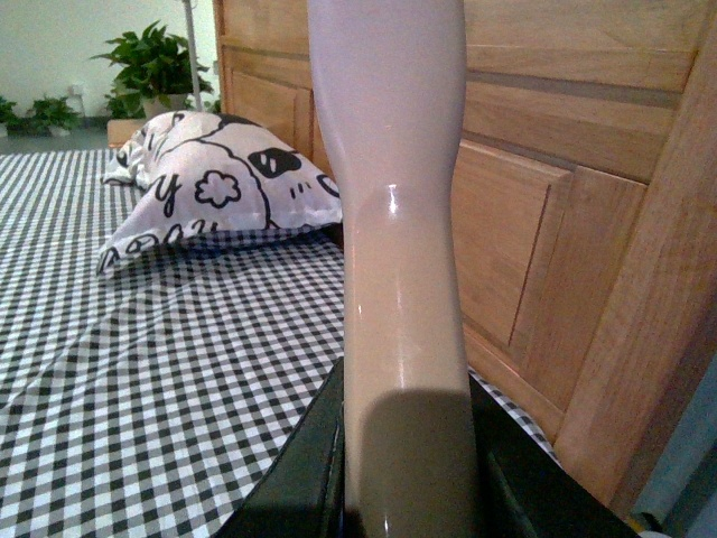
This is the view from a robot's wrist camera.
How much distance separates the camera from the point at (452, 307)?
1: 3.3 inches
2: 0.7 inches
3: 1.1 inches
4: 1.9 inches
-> 1
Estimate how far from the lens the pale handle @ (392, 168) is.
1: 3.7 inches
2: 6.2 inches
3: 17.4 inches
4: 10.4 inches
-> 1
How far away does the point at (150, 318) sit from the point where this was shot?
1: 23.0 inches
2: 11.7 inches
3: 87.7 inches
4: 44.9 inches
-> 1
